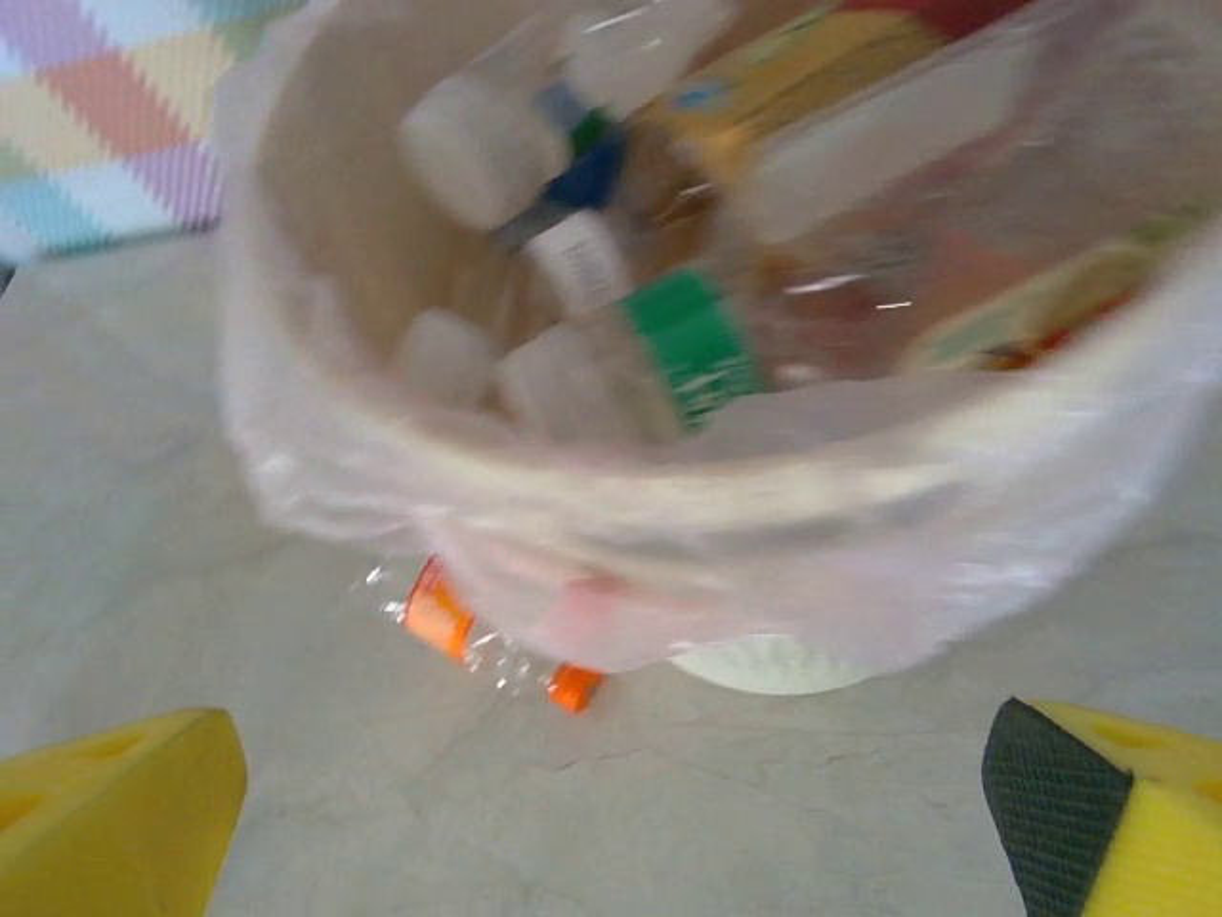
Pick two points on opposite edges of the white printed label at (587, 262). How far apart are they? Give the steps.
Real size ≈ 2.1 cm
Opposite edges: (552, 284), (617, 244)
Apparent size = √((617 - 552)² + (284 - 244)²) = 76 px
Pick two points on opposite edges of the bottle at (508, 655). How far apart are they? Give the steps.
Real size ≈ 11.4 cm
Opposite edges: (414, 588), (585, 710)
Apparent size = √((585 - 414)² + (710 - 588)²) = 210 px
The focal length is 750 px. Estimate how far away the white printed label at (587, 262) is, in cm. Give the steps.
Distance = focal length · real size / apparent size = 750 · 2.1 / 76 = 20.7 cm
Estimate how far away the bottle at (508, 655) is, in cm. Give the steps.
Distance = focal length · real size / apparent size = 750 · 11.4 / 210 = 40.7 cm
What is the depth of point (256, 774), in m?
0.449
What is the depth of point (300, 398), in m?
0.158
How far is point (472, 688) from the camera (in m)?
0.438
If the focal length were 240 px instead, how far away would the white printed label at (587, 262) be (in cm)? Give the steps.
Distance = focal length · real size / apparent size = 240 · 2.1 / 76 = 6.6 cm
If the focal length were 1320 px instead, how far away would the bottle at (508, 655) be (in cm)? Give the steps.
Distance = focal length · real size / apparent size = 1320 · 11.4 / 210 = 71.7 cm
